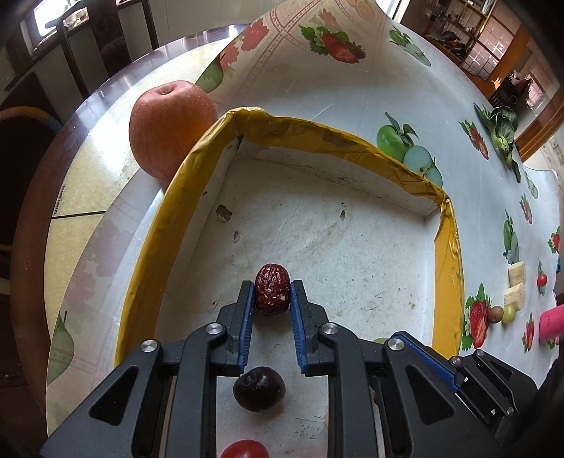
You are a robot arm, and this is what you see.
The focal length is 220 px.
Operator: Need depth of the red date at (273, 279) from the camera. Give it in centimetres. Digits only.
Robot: 11.9
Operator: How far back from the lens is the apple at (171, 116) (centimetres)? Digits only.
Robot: 10.9
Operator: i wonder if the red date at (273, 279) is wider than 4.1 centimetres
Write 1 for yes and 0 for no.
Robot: 0
